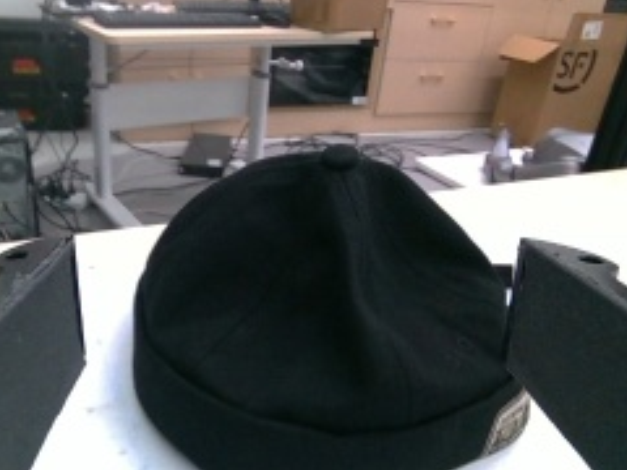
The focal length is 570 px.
<question>Can you tell me which is farther away, point (19, 163) or point (382, 105)?</question>
<answer>Point (382, 105)</answer>
<question>Can you tell me which is farther away, point (346, 374) or point (361, 139)?</question>
<answer>Point (361, 139)</answer>
<question>Can you tell me which is farther away, point (220, 27) or point (173, 335)?</question>
<answer>Point (220, 27)</answer>
<question>Distance from point (220, 27) to point (346, 374) in metres?</question>
<answer>About 1.4 metres</answer>
<question>So how far away from us is point (581, 74) in this picture in metres?</question>
<answer>About 2.9 metres</answer>
